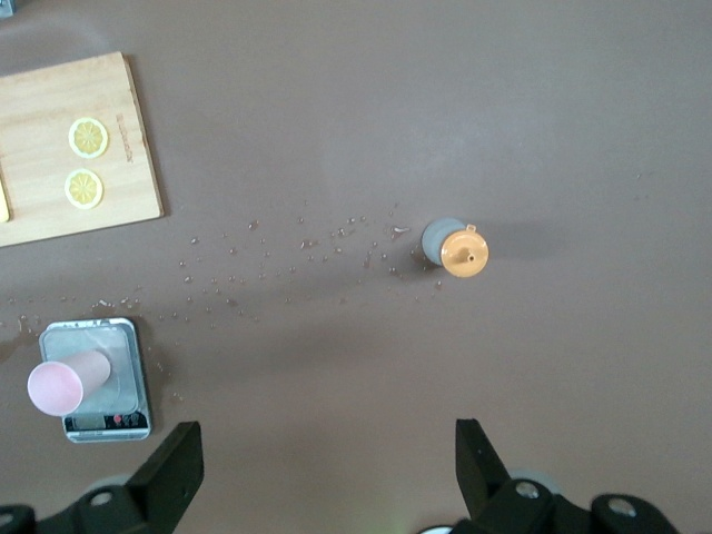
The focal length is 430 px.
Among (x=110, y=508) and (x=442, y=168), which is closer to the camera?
(x=110, y=508)

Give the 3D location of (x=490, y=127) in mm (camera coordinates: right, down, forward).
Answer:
(188, -202, 612)

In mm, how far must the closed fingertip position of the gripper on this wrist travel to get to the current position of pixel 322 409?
559

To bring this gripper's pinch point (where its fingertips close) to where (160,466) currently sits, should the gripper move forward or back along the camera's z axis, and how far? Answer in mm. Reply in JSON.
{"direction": "back", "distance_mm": 47}

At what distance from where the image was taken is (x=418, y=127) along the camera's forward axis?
0.62 metres

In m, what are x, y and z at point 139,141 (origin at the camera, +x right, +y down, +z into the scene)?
(-0.323, -0.187, 0.631)

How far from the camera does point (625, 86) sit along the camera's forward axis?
59.2 centimetres

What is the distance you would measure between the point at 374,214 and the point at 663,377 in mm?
506

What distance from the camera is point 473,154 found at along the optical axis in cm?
61.9

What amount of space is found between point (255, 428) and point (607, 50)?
2.535 ft

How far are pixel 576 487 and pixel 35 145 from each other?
99.5cm

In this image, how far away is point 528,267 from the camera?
63.8 centimetres

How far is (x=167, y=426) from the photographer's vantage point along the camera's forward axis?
717 mm

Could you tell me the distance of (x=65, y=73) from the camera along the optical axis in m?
0.62

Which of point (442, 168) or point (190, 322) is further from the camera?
point (190, 322)

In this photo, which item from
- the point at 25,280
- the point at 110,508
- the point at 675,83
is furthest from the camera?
the point at 25,280

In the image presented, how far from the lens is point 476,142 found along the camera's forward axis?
617 millimetres

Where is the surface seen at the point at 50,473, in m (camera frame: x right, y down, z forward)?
(-0.537, 0.357, 0.744)

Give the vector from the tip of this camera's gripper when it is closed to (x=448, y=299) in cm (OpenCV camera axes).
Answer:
(14.8, -1.3, 49.0)

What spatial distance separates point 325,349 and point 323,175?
0.27 meters

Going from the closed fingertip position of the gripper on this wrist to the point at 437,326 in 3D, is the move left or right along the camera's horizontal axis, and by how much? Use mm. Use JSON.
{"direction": "right", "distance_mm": 132}

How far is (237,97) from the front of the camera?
629 mm

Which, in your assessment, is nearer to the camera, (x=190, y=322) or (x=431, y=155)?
(x=431, y=155)

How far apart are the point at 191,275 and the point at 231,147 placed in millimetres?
208

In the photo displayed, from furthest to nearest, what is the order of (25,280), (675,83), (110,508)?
(25,280) > (675,83) > (110,508)

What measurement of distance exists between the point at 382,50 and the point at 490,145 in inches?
8.02

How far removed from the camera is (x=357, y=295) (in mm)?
662
